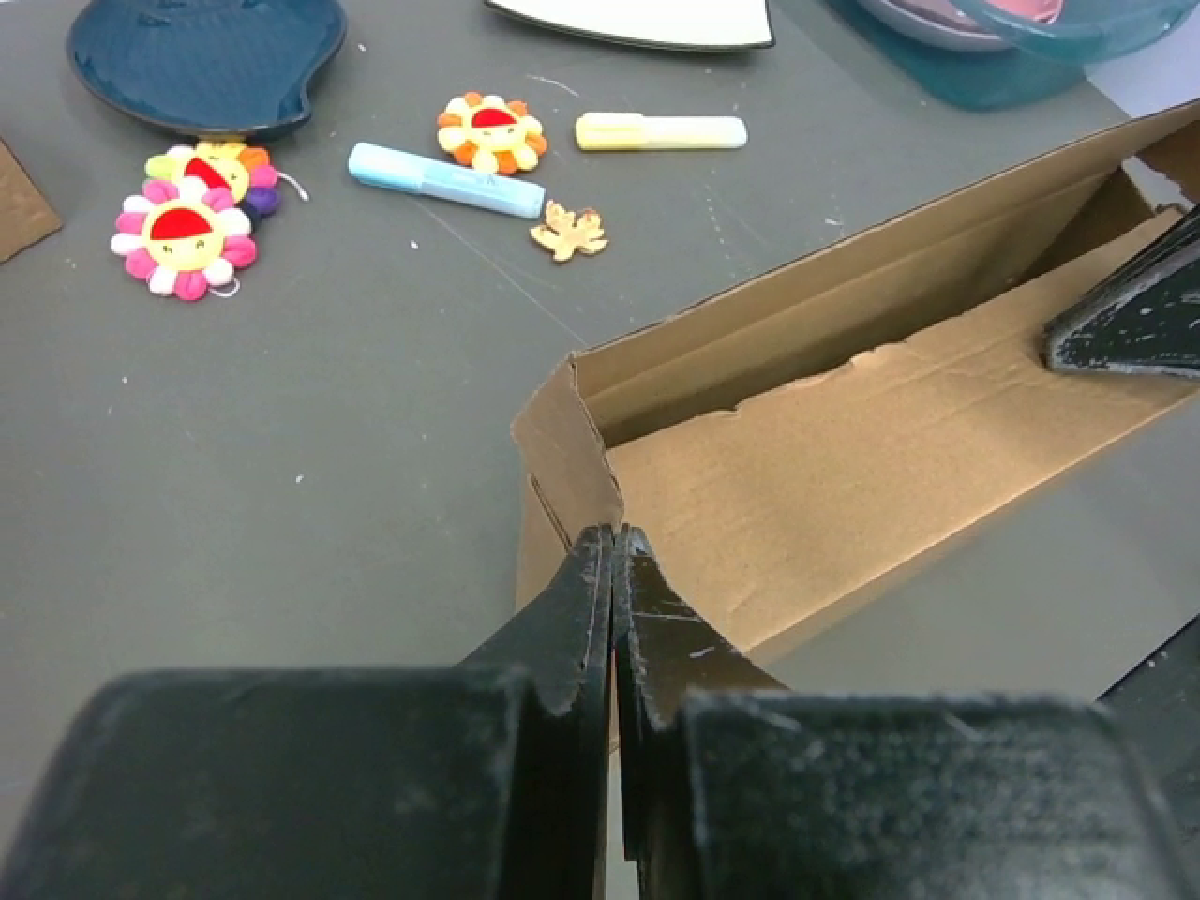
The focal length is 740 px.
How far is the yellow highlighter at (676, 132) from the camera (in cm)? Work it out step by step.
Actual size ≈ 11.9 cm
Endpoints: (576, 132), (747, 132)
Size in pixels = 747 − 576 = 171 px
Depth = focal length × actual size / size in pixels = 740 × 11.9 / 171 = 51.5 cm
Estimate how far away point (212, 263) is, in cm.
39.2
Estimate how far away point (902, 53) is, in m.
0.586
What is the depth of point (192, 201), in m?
0.392
